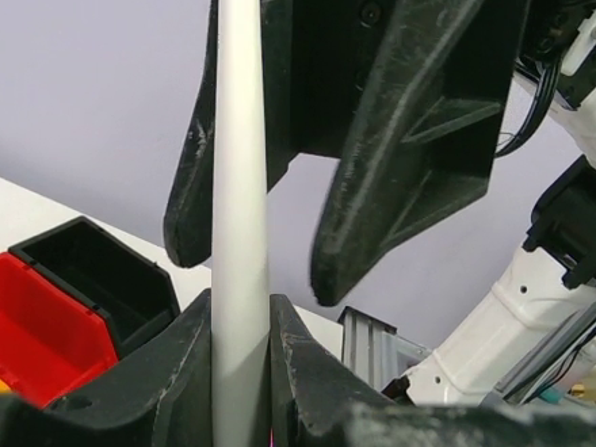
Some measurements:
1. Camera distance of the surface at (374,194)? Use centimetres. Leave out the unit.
10.8
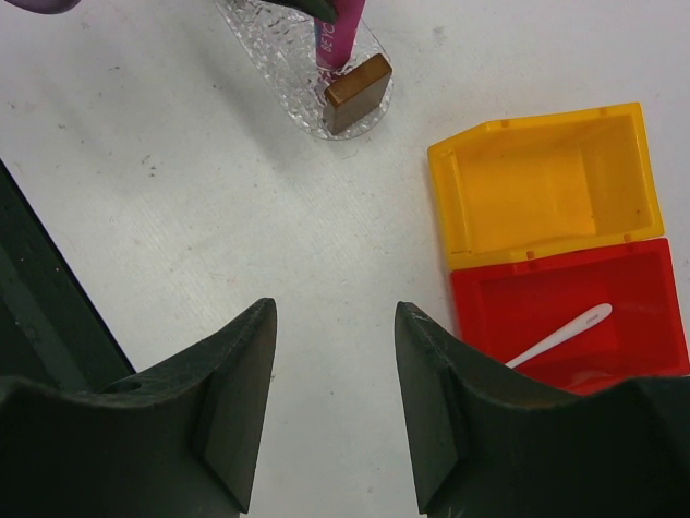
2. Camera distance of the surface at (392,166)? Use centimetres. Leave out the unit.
43.5
